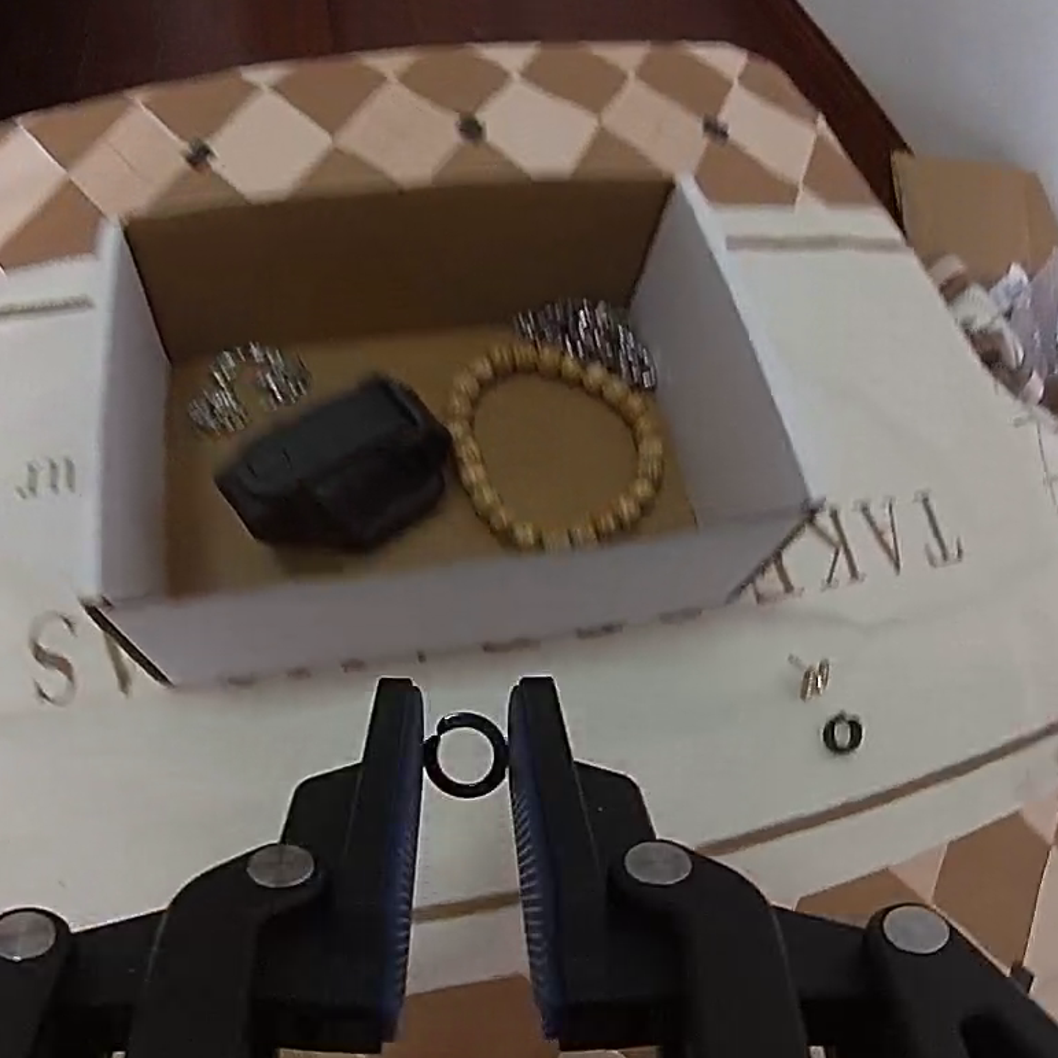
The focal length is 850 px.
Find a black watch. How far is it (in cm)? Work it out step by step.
Pixel: (338, 474)
Edge pixels: (250, 534), (435, 416)
Size in the image = sqrt((435 - 250)^2 + (534 - 416)^2) = 219 px
Physical size ≈ 6.0 cm
Distance from the camera = focal length * physical size / size in the image = 850 * 6.0 / 219 = 23.3 cm
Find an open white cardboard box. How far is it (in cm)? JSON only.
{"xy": [453, 607], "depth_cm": 20.8}
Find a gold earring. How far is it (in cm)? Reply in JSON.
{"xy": [808, 677], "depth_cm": 24.8}
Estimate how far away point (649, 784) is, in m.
0.23
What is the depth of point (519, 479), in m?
0.27
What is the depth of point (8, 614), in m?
0.24
